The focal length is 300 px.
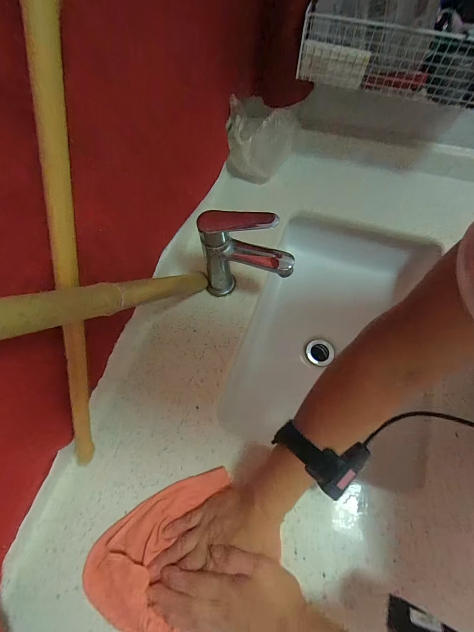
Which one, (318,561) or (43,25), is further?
(318,561)

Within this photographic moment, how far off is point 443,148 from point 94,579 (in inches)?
36.09

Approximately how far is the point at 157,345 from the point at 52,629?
357 millimetres

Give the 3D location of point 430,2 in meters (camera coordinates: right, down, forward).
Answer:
(0.248, -0.401, 0.387)

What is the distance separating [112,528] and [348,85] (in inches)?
29.12

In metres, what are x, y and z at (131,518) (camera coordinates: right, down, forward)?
(-0.136, 0.260, 0.389)

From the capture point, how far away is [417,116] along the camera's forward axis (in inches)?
22.44

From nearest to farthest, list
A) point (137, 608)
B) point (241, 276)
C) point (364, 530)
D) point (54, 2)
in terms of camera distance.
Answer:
point (54, 2)
point (137, 608)
point (364, 530)
point (241, 276)

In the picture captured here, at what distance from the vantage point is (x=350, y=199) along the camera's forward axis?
70.6cm

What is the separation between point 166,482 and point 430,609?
1.123 ft

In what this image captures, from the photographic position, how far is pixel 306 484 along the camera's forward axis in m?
0.342

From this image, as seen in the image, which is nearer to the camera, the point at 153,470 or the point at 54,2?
the point at 54,2

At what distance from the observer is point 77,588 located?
36.6 cm

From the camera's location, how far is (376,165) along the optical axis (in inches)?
26.35

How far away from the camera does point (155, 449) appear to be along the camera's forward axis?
1.411 ft

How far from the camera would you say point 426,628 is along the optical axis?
0.889 ft

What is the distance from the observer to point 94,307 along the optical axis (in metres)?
0.284

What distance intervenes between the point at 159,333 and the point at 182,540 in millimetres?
289

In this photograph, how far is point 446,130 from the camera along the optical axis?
0.585 metres

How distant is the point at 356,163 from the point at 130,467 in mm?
729

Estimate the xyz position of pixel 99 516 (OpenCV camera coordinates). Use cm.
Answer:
(-18.0, 26.2, 39.6)

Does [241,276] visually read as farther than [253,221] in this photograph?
Yes

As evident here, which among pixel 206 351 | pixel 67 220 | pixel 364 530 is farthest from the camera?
pixel 206 351
